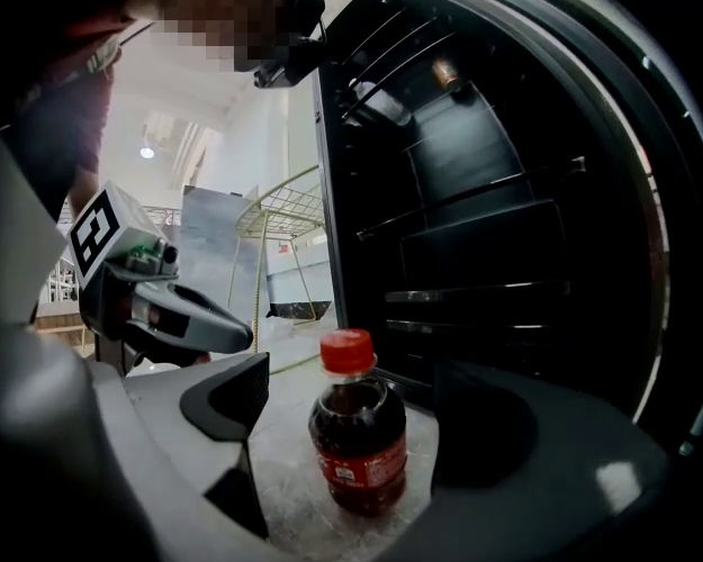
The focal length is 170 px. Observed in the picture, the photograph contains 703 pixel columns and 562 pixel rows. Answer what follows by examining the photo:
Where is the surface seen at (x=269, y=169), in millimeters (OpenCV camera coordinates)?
(-623, -850, 1072)

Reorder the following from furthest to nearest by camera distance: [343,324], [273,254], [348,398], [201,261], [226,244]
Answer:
[273,254] > [226,244] > [201,261] > [343,324] > [348,398]

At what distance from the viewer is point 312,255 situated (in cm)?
88.0

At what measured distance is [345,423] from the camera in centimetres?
7.2

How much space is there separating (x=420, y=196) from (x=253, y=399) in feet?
1.812

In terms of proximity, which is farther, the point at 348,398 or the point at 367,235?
the point at 367,235

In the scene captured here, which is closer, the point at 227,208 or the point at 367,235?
the point at 367,235

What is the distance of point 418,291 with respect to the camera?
215 mm

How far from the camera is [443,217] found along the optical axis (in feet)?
1.366

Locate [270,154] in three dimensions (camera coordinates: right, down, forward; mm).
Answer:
(-643, -1006, 1081)

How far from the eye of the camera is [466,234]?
263 millimetres

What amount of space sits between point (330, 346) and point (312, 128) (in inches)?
65.07

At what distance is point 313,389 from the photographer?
28.1 cm

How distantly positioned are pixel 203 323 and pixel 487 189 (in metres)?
0.281

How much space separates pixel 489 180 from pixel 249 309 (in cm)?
120.9

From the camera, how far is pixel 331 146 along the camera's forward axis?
10.42 inches

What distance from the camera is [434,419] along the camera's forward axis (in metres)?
0.166

